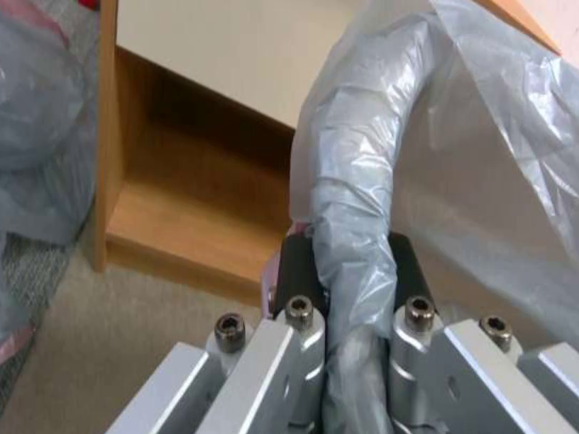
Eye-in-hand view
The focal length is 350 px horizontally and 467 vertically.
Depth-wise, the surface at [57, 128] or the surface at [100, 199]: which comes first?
The surface at [100, 199]
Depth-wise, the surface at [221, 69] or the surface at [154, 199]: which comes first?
The surface at [221, 69]
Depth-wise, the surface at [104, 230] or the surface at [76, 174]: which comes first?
The surface at [104, 230]
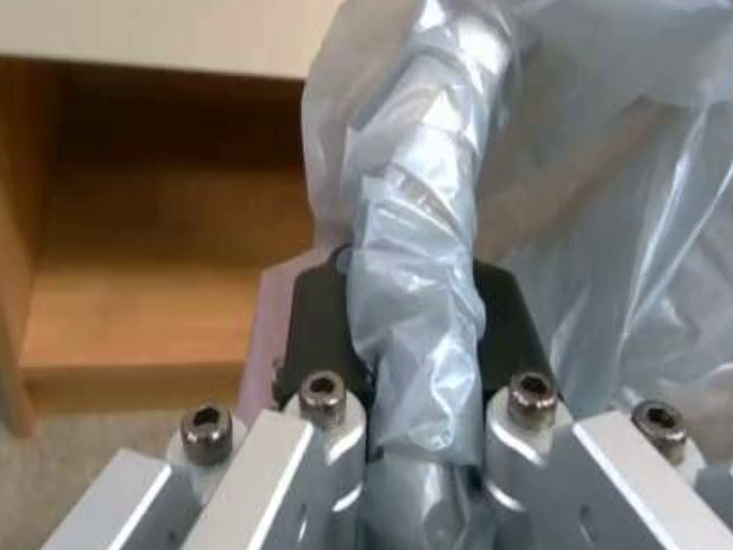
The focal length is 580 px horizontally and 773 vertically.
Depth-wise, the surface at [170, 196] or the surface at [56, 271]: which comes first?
The surface at [56, 271]
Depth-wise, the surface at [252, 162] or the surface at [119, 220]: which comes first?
The surface at [119, 220]
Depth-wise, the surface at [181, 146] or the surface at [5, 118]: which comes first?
The surface at [5, 118]
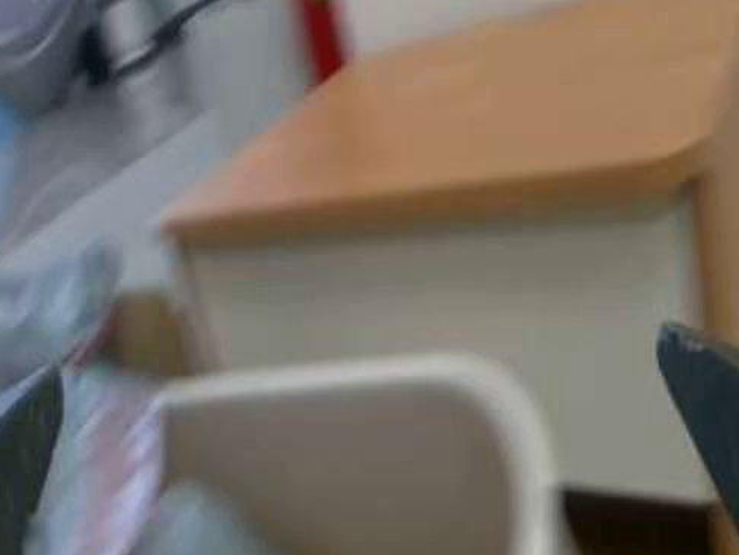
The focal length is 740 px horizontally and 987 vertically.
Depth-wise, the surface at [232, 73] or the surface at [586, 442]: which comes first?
The surface at [586, 442]
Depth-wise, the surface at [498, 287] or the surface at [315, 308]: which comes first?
The surface at [498, 287]
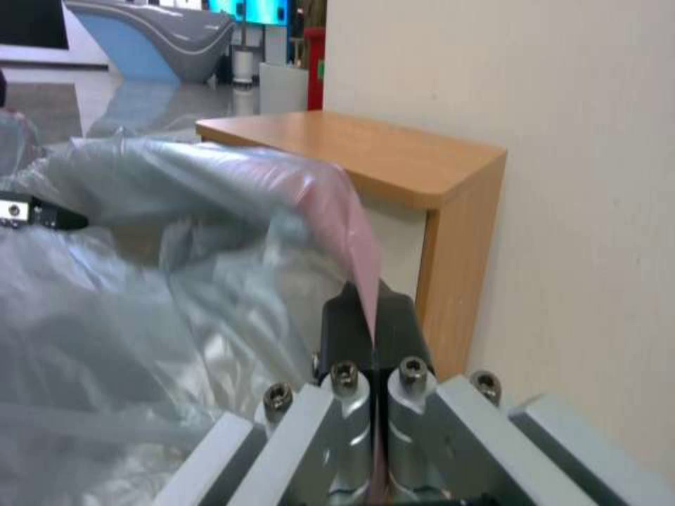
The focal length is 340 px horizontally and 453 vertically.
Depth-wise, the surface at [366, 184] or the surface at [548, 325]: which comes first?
The surface at [366, 184]
